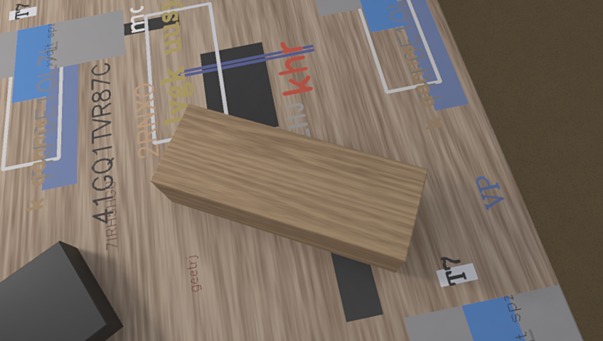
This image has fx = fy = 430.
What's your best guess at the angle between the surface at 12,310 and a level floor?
0°
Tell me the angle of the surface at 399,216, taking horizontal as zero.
0°
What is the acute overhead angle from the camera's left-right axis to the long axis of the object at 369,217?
19°
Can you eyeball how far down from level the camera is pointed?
67°
